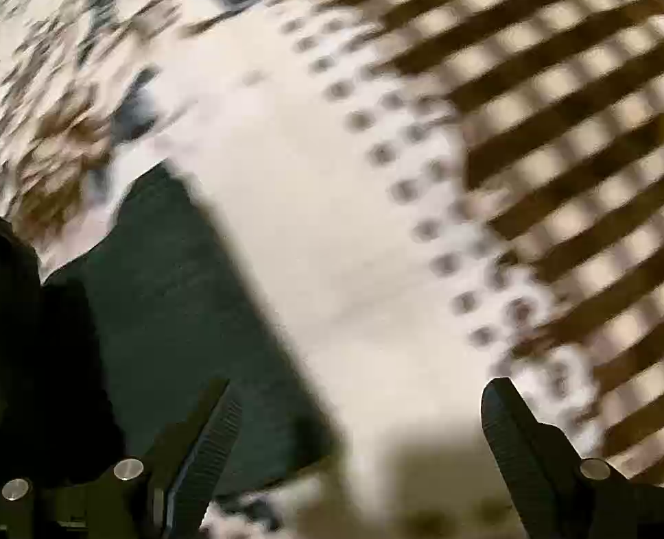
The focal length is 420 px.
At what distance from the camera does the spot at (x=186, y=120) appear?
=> 25.1 cm
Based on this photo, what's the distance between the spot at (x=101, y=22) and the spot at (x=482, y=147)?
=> 38.1 cm
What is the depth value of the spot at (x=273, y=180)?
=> 22.2 cm
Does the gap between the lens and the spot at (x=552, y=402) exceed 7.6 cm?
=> yes
